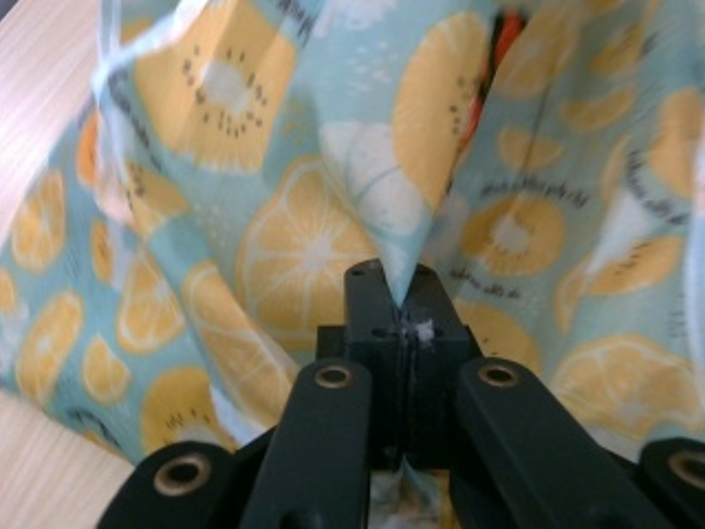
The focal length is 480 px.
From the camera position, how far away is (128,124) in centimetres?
18.6

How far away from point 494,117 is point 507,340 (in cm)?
10.2

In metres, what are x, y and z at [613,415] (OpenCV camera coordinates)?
(0.087, 0.051, 0.160)

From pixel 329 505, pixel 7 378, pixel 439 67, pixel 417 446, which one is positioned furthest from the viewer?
pixel 7 378

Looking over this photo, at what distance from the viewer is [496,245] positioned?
20.8cm

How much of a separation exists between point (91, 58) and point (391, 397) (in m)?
0.389

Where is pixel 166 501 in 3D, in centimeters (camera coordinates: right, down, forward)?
(-2.1, 2.6, 5.3)

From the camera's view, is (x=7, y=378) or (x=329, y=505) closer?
(x=329, y=505)

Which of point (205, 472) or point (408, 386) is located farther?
point (408, 386)

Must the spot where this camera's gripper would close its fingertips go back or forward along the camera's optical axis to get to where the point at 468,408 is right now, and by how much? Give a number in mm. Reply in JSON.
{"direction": "back", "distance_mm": 43}

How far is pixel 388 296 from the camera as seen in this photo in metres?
0.099

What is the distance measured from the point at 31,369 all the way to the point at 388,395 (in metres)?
0.214

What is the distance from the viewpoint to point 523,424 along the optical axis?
0.062 m

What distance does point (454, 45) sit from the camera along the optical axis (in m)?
0.105

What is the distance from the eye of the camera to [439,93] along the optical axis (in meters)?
0.105

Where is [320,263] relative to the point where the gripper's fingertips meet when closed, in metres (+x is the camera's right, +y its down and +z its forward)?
(-0.019, -0.007, 0.037)

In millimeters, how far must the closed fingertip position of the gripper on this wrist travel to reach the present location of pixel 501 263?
107

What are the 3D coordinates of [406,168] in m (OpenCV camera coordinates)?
(0.012, -0.021, 0.106)

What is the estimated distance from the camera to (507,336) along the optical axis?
0.625ft

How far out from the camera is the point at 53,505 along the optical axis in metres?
0.220

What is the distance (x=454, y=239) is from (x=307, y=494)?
0.556 ft

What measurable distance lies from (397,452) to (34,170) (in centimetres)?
34.1

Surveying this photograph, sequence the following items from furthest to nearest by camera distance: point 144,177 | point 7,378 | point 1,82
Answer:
point 1,82
point 7,378
point 144,177

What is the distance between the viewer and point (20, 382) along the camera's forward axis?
22.6 cm

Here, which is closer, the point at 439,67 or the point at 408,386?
the point at 408,386

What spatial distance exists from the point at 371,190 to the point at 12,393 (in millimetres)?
231

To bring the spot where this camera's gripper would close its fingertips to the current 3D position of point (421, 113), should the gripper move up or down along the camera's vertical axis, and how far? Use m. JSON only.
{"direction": "up", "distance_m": 0.040}
